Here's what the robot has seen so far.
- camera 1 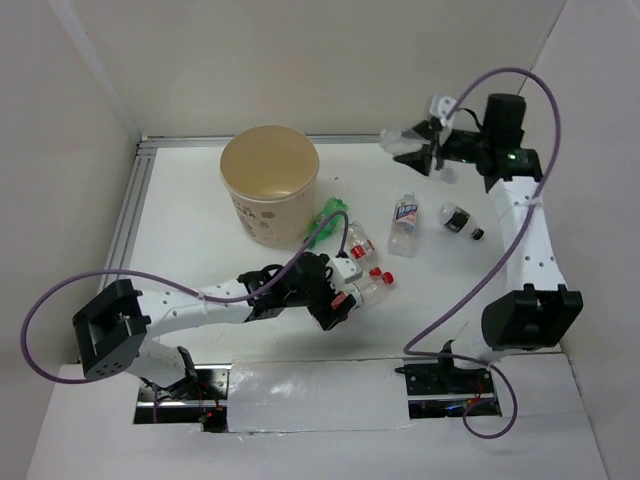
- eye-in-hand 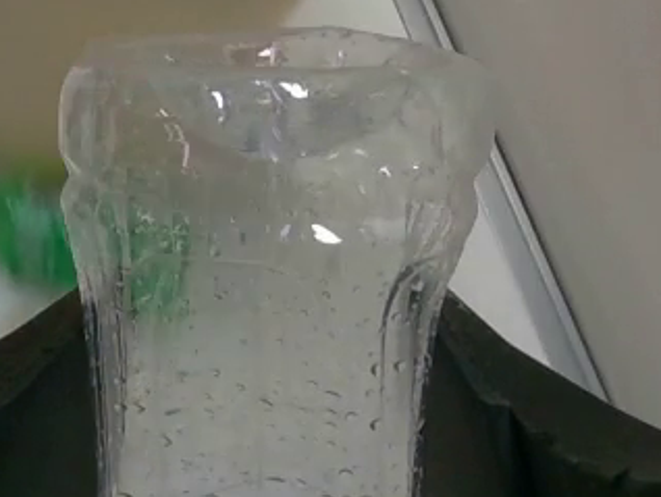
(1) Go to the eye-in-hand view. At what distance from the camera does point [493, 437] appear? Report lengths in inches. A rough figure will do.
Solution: about 3 in
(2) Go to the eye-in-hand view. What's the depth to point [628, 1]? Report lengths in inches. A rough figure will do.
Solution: about 21 in
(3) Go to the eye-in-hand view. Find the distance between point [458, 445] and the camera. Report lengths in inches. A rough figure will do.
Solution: about 4 in
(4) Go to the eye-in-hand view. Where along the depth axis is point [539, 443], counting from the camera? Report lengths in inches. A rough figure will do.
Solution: about 3 in
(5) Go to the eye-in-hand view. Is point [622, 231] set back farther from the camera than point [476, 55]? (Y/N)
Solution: N
